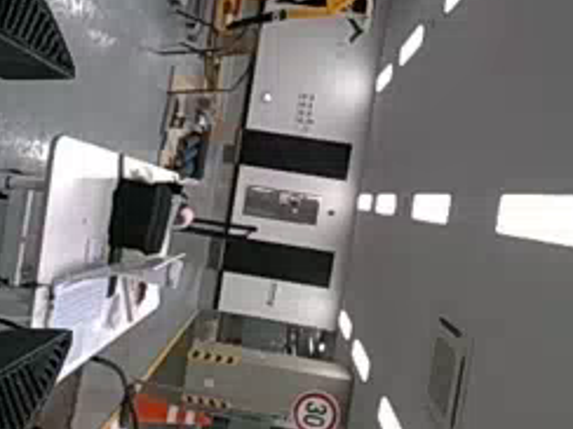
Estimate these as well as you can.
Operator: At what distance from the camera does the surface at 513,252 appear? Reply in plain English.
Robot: Looks like 3.4 m.
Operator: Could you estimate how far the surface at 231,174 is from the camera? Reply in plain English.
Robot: Roughly 8.7 m from the viewpoint.
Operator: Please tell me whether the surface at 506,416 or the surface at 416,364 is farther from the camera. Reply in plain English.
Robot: The surface at 416,364 is farther.
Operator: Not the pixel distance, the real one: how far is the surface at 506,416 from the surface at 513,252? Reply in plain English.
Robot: That's roughly 1.0 m.
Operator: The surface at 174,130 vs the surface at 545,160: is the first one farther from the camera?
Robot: yes
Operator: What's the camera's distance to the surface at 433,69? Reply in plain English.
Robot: It's roughly 5.8 m from the lens.
